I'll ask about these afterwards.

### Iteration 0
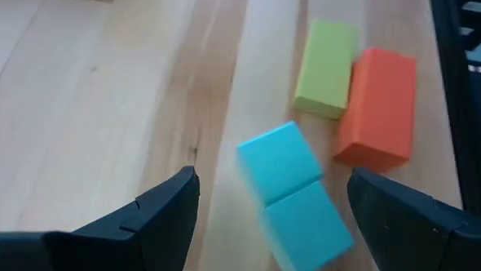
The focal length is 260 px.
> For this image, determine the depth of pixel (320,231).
about 11.1cm
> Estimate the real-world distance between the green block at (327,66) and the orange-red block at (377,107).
about 4.1cm
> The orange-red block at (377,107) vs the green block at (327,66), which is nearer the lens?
the orange-red block

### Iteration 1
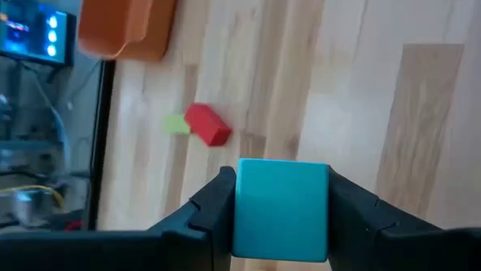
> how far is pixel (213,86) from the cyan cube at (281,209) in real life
about 31.7cm
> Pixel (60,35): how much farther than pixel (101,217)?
about 178.4cm
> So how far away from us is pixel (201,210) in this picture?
about 6.8cm
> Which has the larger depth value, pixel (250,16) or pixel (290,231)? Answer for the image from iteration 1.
pixel (250,16)
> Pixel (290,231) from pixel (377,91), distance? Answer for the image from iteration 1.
about 22.7cm

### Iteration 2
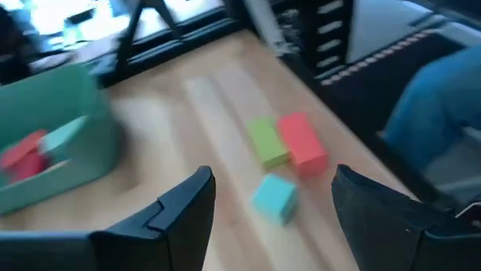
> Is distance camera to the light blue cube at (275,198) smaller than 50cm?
yes
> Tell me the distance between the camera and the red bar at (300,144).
about 26.0cm
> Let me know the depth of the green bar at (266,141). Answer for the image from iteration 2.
about 28.9cm

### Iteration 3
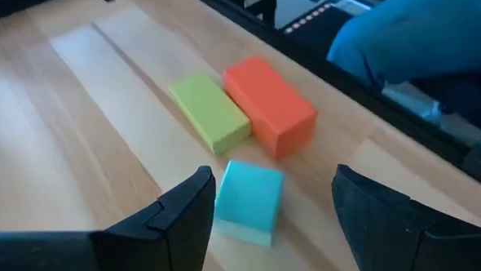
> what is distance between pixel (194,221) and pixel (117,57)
about 20.9cm
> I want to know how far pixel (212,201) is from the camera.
about 9.5cm
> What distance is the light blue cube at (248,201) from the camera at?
about 12.5cm
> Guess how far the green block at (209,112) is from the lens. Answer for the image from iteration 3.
about 17.4cm
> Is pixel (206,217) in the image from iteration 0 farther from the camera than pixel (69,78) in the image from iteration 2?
no
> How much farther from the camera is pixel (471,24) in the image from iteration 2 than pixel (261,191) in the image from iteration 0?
143.8cm
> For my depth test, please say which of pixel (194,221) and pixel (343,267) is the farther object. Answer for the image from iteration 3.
pixel (343,267)
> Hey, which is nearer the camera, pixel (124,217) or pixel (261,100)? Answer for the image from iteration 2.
pixel (124,217)
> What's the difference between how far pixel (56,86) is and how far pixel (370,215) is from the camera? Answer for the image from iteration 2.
about 27.8cm
